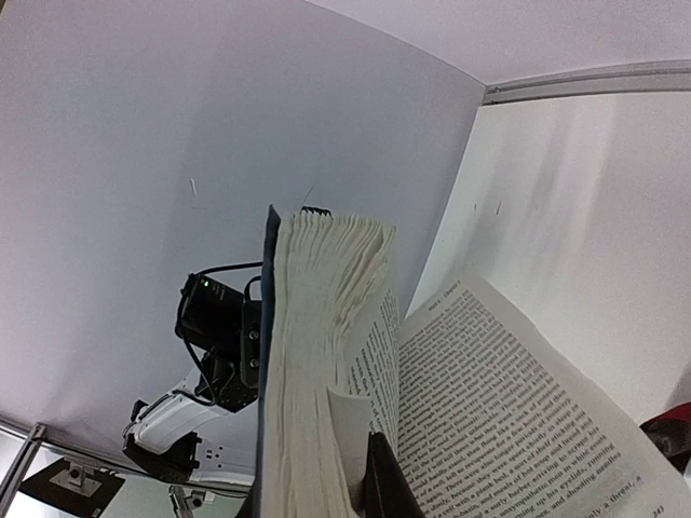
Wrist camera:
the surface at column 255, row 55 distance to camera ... 555 mm
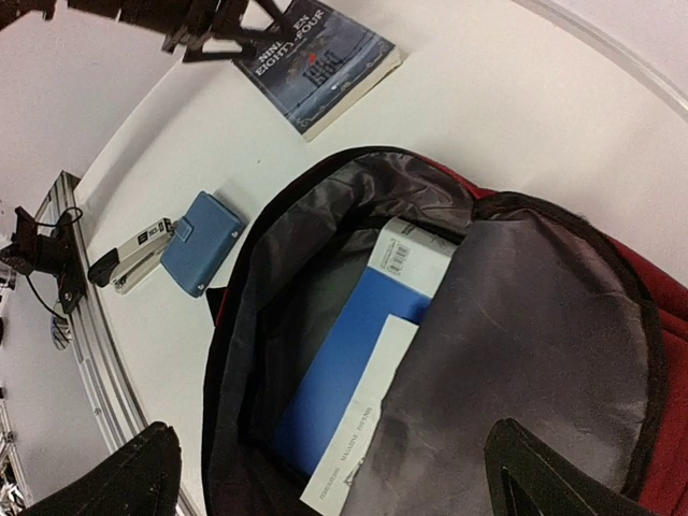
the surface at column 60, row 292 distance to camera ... 512 mm
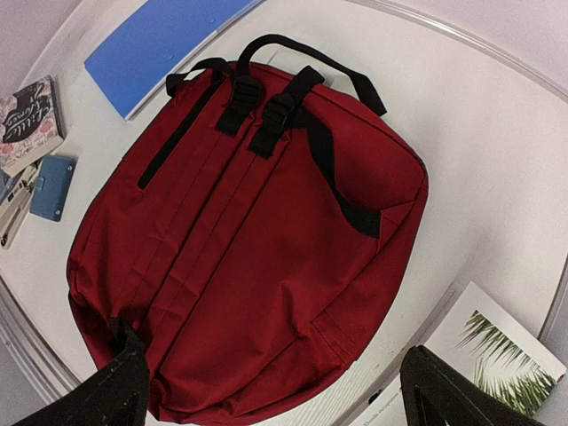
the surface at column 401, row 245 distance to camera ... 255 mm
